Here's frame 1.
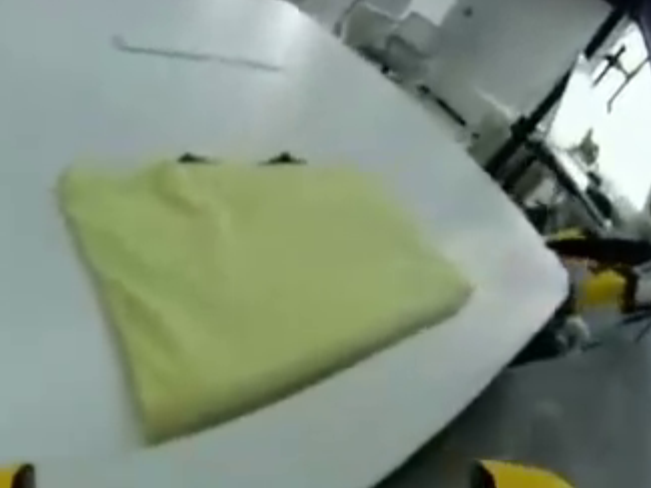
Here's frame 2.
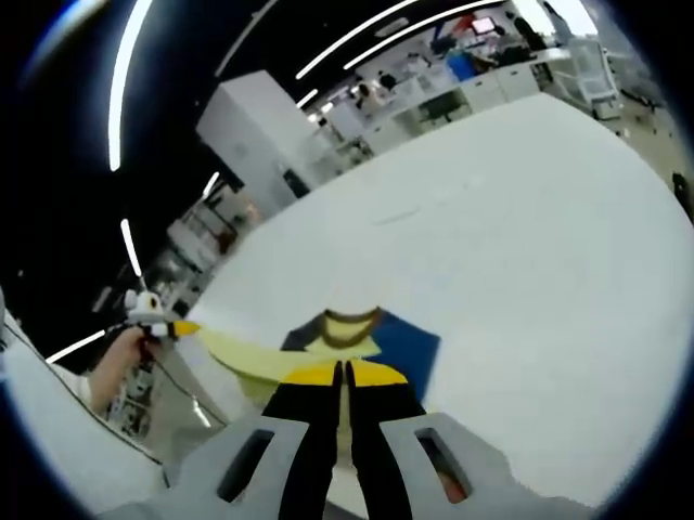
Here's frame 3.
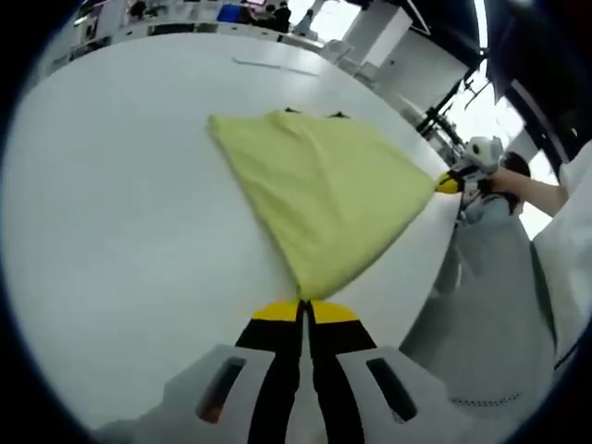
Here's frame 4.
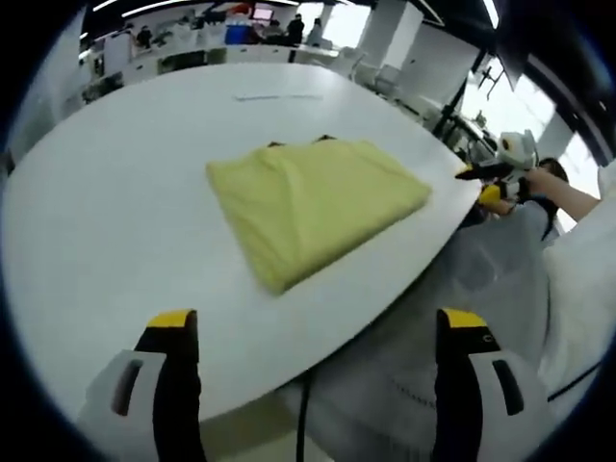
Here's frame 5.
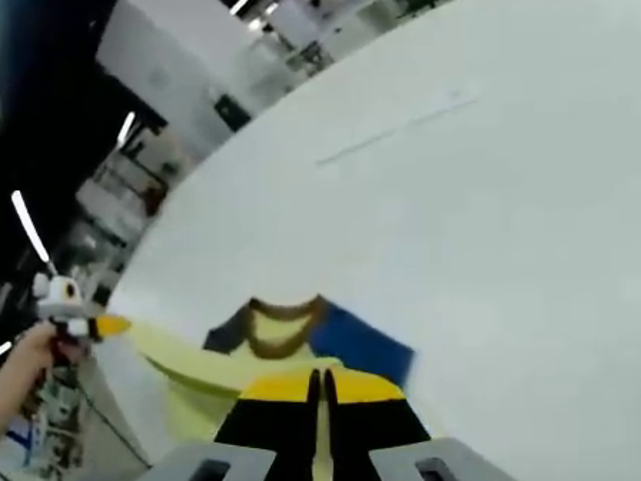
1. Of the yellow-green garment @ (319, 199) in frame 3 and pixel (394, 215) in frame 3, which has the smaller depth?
The yellow-green garment @ (319, 199) in frame 3.
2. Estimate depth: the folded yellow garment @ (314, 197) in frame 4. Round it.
Approximately 0.28 m.
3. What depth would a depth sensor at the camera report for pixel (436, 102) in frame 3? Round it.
The depth is 3.09 m.
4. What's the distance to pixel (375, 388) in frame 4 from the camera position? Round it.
About 0.16 m.
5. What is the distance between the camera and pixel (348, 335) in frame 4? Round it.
About 0.19 m.
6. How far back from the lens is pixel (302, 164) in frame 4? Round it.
Around 0.32 m.
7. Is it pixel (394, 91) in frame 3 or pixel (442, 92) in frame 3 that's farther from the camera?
Pixel (394, 91) in frame 3 is farther.
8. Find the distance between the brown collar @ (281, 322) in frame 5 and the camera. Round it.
It's 0.33 m away.
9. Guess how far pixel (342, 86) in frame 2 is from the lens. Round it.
About 4.54 m.
